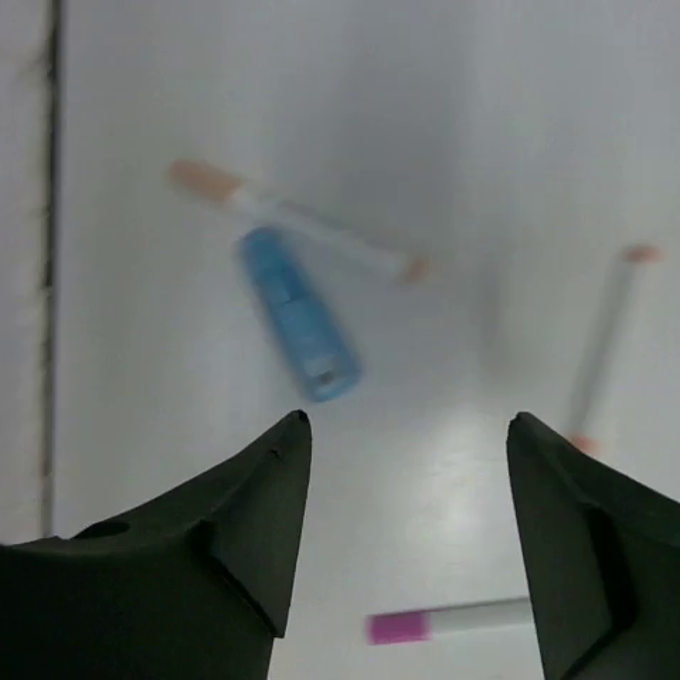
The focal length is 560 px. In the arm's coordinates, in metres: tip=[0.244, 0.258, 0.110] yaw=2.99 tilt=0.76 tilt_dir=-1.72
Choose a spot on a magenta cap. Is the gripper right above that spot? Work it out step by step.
Magenta cap: at (388, 629)
Where the gripper would land: (412, 368)
Offset right in the image ≈ -0.012 m
Offset up in the image ≈ -0.132 m
Image right, in the arm's axes = (cos(yaw), sin(yaw)) = (cos(2.99), sin(2.99)) = (-0.989, 0.151)
Image up, in the arm's axes = (-sin(yaw), cos(yaw)) = (-0.151, -0.989)
Move = offset right × image right + offset up × image up = -0.012 × (-0.989, 0.151) + (-0.132) × (-0.151, -0.989) = (0.032, 0.129) m
Goal = tip + move = (0.244, 0.258) + (0.032, 0.129) = (0.276, 0.387) m
Length of the move = √(0.032² + 0.129²) = 0.133 m
Lined up (within 0.02 m)? 0.133 ≥ 0.02, so no
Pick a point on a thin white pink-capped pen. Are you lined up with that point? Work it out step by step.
Thin white pink-capped pen: at (424, 624)
Where the gripper would land: (412, 368)
Offset right in the image ≈ 0.006 m
Offset up in the image ≈ -0.130 m
Image right, in the arm's axes = (cos(yaw), sin(yaw)) = (cos(2.99), sin(2.99)) = (-0.989, 0.151)
Image up, in the arm's axes = (-sin(yaw), cos(yaw)) = (-0.151, -0.989)
Move = offset right × image right + offset up × image up = 0.006 × (-0.989, 0.151) + (-0.130) × (-0.151, -0.989) = (0.014, 0.129) m
Goal = tip + move = (0.244, 0.258) + (0.014, 0.129) = (0.258, 0.387) m
Length of the move = √(0.014² + 0.129²) = 0.130 m
Lined up (within 0.02 m)? 0.130 ≥ 0.02, so no
